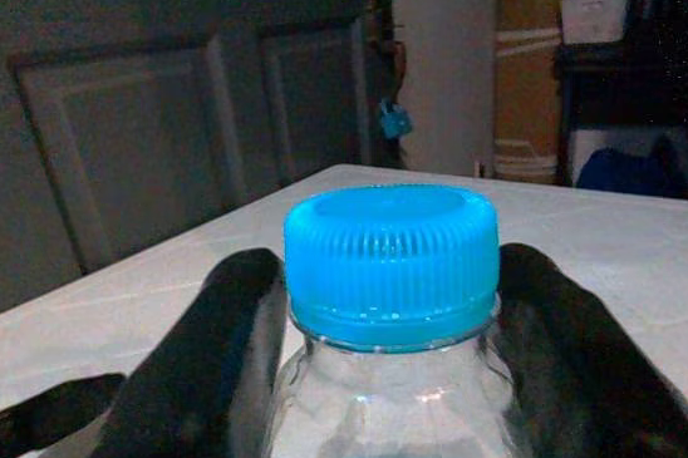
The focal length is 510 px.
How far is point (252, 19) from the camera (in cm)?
73.7
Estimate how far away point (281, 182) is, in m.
0.808
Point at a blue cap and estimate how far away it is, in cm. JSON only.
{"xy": [392, 261], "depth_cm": 6.7}
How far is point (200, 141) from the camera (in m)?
0.678
